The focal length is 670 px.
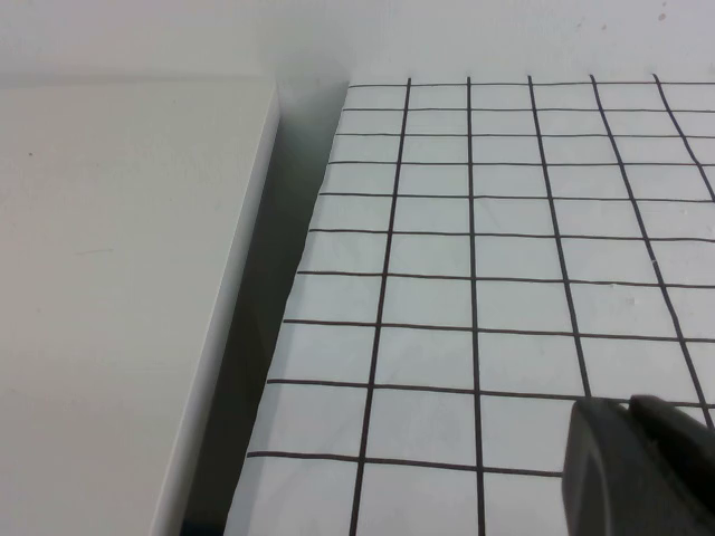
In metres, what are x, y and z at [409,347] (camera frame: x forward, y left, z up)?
(0.331, -0.025, -0.039)

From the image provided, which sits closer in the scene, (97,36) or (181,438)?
(181,438)

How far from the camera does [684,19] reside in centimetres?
51.5

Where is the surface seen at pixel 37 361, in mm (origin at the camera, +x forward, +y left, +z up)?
(342, 163, -46)

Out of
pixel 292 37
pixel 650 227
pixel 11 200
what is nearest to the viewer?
pixel 650 227

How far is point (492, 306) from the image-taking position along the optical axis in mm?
351

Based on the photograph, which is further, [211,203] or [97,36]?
[97,36]

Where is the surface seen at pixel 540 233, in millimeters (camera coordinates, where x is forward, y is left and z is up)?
(395, -107, 21)

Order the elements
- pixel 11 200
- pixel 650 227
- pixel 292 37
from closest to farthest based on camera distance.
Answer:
pixel 650 227
pixel 11 200
pixel 292 37

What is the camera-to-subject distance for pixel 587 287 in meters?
0.358

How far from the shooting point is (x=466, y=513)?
262 mm

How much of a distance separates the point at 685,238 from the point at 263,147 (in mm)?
299

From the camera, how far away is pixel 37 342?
353 millimetres

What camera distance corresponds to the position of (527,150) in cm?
46.8

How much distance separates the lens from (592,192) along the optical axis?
424mm

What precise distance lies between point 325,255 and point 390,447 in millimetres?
138

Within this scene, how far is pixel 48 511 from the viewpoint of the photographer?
275mm

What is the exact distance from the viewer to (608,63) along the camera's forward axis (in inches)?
21.31

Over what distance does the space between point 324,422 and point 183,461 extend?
0.209 ft

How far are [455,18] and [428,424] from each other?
1.173 ft

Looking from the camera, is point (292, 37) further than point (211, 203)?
Yes

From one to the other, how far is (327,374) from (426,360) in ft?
0.158

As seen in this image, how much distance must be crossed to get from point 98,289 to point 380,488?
207 millimetres
